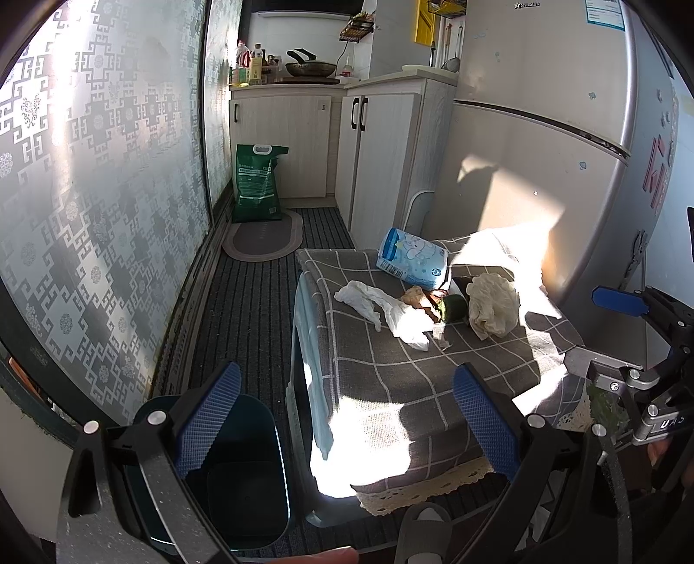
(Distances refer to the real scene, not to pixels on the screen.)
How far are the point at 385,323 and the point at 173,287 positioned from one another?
646mm

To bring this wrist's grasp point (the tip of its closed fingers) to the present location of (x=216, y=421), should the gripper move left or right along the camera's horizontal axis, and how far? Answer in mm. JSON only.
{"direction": "left", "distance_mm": 48}

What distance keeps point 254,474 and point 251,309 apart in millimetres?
534

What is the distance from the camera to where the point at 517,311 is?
0.753 ft

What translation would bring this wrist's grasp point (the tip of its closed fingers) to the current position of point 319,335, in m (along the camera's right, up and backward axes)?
(-0.018, -0.001, -0.067)

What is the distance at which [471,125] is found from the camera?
0.404 meters

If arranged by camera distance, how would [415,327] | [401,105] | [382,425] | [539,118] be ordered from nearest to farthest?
[382,425] < [415,327] < [539,118] < [401,105]

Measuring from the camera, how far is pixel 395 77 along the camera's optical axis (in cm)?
52.8

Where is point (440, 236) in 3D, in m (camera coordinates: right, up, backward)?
(0.221, 0.117, -0.582)

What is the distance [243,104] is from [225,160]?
379mm

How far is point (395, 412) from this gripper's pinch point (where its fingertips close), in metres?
0.062

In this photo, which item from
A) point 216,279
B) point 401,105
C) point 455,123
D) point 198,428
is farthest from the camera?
point 216,279

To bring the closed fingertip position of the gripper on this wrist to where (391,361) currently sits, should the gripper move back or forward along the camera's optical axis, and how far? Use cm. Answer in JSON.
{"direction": "forward", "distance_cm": 6.7}

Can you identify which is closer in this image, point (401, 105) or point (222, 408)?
point (222, 408)

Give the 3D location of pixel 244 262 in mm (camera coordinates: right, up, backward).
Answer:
(-415, 103, -1050)

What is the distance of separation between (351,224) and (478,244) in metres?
0.827

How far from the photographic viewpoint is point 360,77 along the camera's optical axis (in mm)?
1204

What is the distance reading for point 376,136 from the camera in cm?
73.5

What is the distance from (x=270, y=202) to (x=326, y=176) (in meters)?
0.354

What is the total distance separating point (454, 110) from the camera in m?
0.444

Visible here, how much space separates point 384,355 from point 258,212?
1.277 metres

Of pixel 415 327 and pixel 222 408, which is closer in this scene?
pixel 222 408

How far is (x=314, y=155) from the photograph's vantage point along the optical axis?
4.304 feet

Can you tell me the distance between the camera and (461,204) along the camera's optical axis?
19.00 inches

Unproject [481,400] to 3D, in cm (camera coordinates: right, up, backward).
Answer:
(5.0, -4.1, -8.2)

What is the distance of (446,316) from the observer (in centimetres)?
23.8
